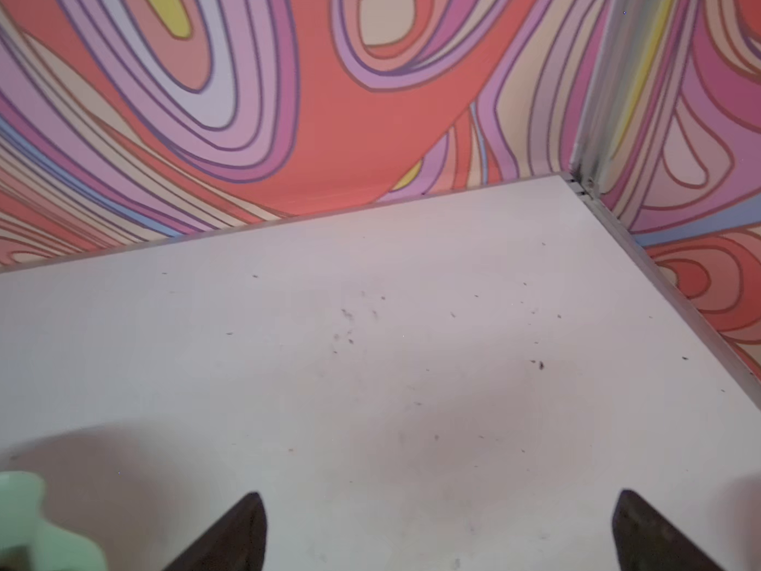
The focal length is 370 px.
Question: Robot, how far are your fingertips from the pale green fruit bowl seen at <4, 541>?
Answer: around 27.1 cm

